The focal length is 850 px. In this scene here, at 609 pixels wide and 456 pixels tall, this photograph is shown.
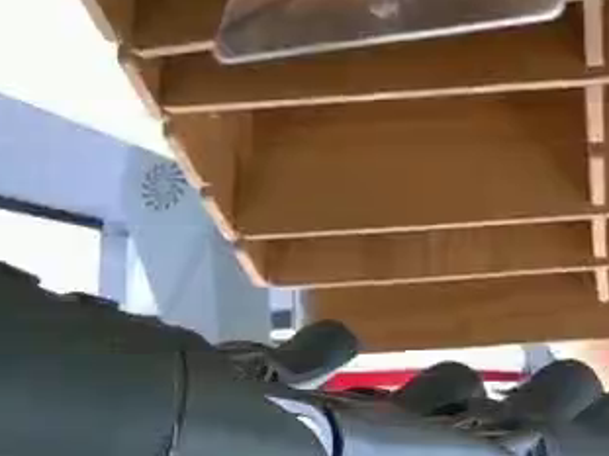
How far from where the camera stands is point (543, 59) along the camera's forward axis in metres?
0.18

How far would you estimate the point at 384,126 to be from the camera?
24.9cm

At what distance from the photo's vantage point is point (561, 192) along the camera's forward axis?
0.22 metres

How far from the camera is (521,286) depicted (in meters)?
0.27

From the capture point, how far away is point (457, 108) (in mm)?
243

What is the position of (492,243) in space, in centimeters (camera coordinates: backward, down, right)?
(-25.0, 0.5, 5.7)

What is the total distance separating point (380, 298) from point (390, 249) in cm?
2.6

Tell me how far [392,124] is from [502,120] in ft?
0.11

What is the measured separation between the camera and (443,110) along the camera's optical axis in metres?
0.24

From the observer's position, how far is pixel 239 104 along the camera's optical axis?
0.20m

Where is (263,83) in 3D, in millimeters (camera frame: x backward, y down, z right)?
(-204, -35, -9)

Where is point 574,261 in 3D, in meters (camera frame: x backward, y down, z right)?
(-0.242, 0.010, 0.080)

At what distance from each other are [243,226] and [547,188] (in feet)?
0.28

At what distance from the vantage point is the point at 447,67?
192 millimetres

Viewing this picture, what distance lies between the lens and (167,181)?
163.5cm
